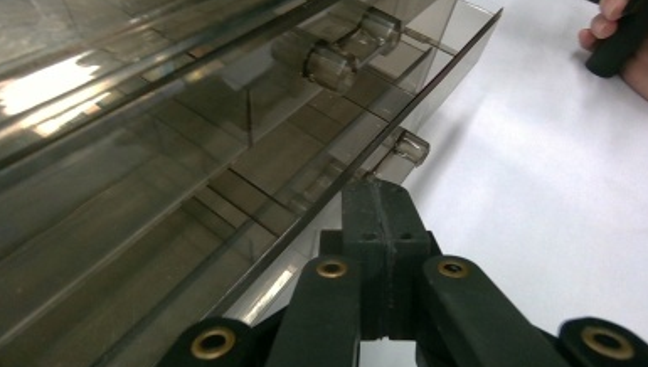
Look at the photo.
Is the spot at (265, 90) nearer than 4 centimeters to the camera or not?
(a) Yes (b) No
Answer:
(b) No
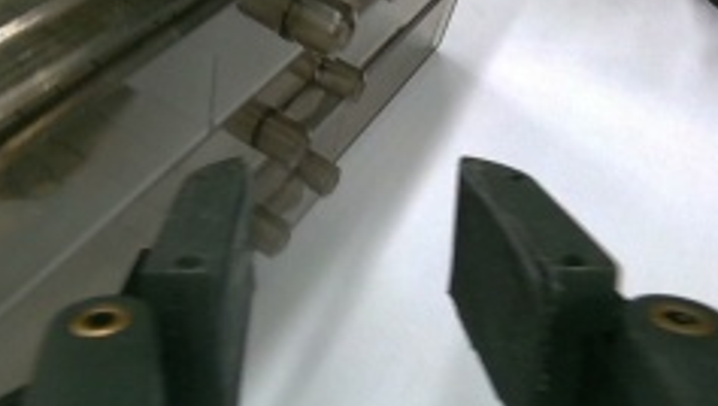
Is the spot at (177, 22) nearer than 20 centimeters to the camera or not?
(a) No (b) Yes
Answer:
(b) Yes
